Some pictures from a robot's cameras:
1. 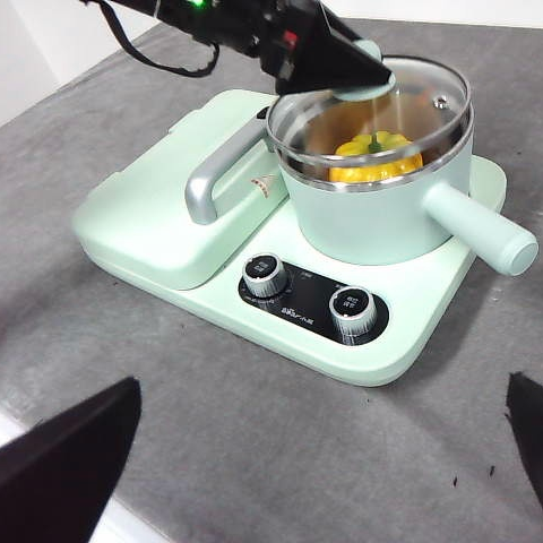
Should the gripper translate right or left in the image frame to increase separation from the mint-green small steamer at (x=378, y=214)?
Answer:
Left.
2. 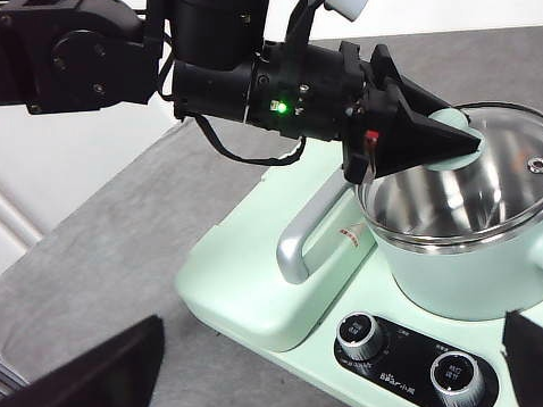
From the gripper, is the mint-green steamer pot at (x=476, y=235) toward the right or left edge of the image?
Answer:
Right.
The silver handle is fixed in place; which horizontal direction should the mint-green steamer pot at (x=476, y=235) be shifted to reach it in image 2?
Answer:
Left.
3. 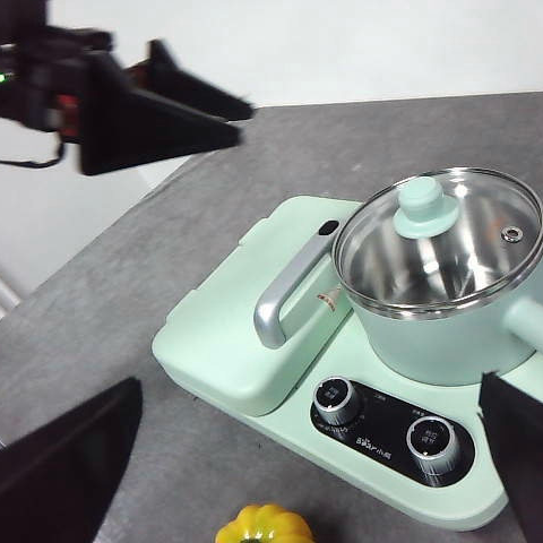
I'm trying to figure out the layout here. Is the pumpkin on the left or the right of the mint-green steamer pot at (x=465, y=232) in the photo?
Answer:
Left.
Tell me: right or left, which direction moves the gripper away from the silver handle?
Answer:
Right.
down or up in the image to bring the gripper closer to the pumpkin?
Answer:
Down.
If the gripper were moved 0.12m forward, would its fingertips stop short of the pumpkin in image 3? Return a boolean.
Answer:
True
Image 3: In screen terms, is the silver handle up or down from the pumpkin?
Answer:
Up.
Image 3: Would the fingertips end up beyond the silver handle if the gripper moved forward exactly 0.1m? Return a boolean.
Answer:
False
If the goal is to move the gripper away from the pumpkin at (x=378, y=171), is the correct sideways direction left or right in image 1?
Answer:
Left.
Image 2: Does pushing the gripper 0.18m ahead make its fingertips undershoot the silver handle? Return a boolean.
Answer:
True
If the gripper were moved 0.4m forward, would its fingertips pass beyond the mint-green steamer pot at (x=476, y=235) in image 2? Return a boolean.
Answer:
True
